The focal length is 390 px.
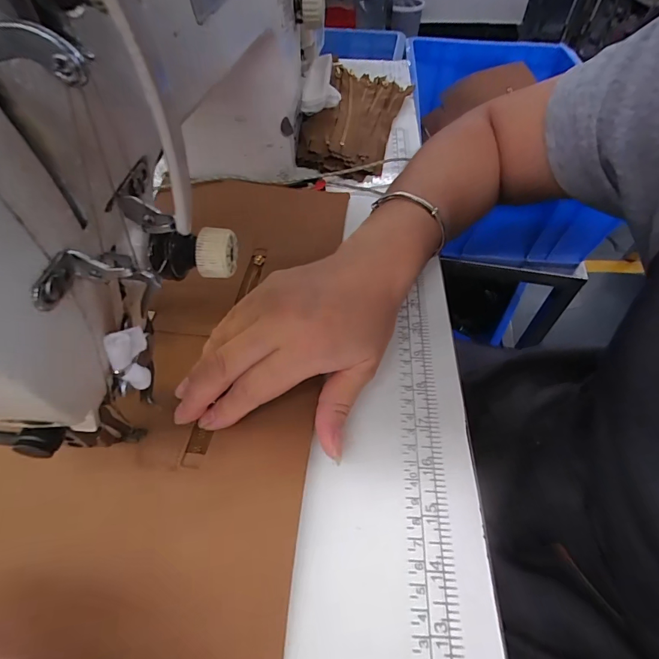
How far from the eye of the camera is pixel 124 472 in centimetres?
22.4

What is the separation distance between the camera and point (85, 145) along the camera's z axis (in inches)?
4.47

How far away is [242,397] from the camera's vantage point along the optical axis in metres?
0.220

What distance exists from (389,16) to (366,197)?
7.275 ft

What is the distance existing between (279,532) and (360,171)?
13.17 inches

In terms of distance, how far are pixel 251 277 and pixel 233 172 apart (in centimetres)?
14.1

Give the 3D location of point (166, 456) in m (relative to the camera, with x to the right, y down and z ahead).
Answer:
(-0.094, 0.073, 0.232)

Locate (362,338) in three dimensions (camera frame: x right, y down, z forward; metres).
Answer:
(0.019, 0.004, 0.230)

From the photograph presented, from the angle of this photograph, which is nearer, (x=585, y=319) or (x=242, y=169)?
(x=242, y=169)

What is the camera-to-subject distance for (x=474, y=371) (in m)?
0.458

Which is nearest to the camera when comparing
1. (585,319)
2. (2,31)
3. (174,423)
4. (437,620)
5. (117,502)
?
(2,31)

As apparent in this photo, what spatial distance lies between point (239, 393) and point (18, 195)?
14.5 centimetres

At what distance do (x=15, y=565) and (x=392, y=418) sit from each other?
209 millimetres

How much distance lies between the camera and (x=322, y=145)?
1.361 feet

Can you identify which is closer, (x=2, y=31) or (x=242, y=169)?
(x=2, y=31)

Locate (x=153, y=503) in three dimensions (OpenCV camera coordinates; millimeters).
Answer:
(-94, 92, 215)

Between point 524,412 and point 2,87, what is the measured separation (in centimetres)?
47.3

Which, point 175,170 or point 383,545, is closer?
point 175,170

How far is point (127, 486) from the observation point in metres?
0.219

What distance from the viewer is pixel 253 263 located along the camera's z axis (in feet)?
1.073

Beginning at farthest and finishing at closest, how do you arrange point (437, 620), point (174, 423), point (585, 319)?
point (585, 319), point (174, 423), point (437, 620)

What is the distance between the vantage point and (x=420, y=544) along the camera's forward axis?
0.210 meters

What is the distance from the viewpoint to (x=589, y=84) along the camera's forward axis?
262 millimetres
